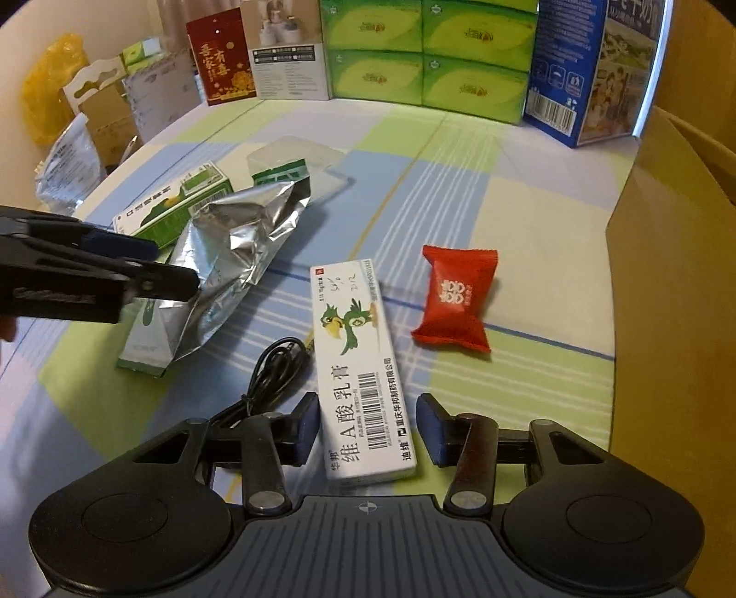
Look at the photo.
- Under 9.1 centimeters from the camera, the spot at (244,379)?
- Nope.
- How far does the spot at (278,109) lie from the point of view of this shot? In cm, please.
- 41.9 centimeters.
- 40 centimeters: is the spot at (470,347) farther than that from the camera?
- Nope.
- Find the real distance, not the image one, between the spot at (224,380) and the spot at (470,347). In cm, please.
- 14.5 centimeters.
